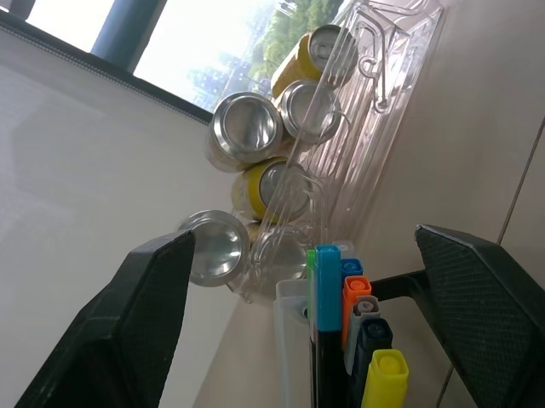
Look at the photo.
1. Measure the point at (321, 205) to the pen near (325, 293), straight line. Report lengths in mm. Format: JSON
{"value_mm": 166}
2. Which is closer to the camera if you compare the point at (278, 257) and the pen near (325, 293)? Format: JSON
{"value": "pen near (325, 293)"}
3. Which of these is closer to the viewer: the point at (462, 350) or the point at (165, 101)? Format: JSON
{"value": "point at (462, 350)"}
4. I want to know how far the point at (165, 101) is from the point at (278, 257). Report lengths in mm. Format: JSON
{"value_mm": 415}
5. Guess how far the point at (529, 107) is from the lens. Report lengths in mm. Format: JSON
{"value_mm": 169}
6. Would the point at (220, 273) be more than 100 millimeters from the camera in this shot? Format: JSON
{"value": true}
